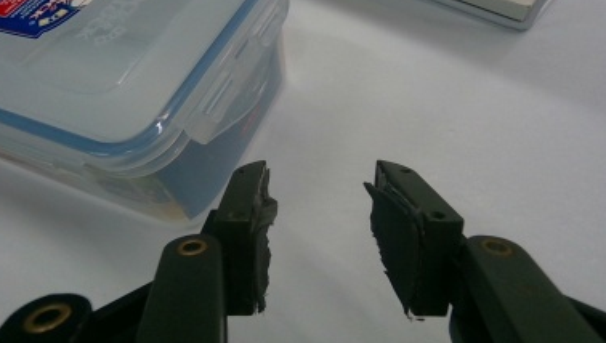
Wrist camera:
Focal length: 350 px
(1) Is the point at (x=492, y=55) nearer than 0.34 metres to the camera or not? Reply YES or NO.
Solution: YES
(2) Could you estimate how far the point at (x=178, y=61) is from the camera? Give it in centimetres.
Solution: 12.8 centimetres
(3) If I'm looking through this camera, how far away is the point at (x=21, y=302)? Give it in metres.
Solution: 0.154 metres
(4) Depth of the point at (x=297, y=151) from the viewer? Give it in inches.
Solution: 7.3 inches
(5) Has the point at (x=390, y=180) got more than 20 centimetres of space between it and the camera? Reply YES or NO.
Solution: NO
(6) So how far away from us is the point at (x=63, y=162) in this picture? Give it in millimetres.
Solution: 117 millimetres
